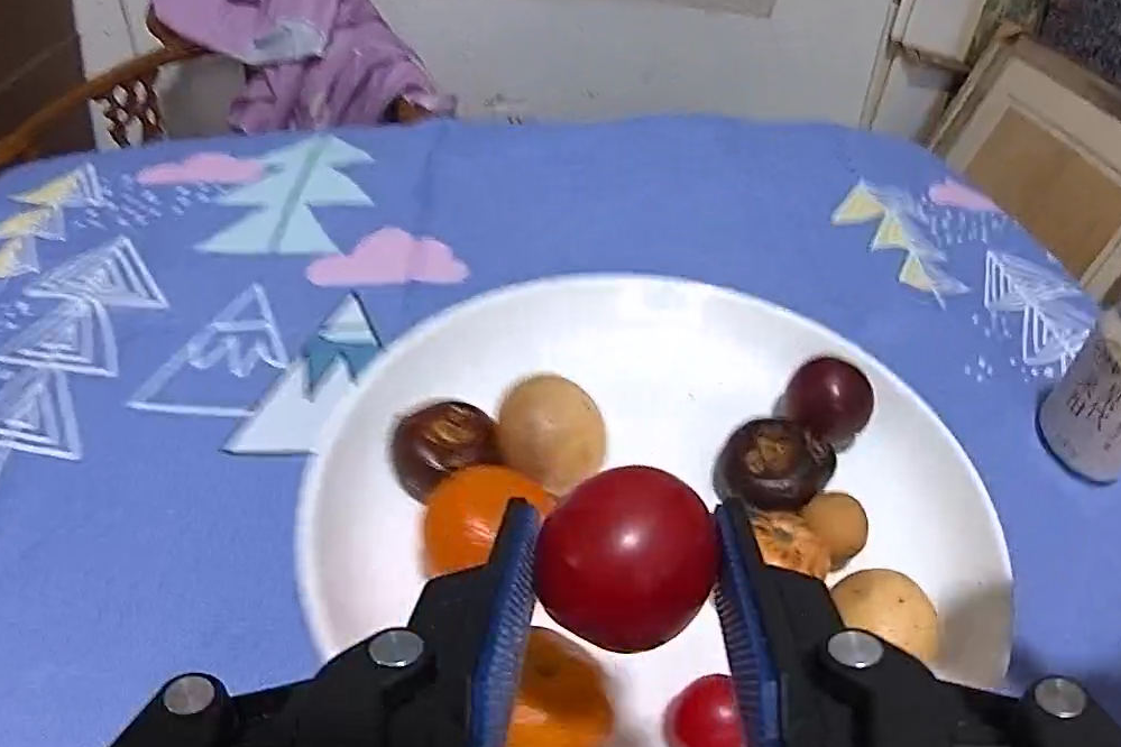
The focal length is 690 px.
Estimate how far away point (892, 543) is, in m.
0.26
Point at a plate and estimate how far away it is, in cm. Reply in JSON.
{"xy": [634, 317], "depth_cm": 31.8}
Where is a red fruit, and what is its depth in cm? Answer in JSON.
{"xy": [625, 556], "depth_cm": 10.5}
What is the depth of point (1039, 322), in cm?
41.9
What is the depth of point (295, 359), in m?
0.30
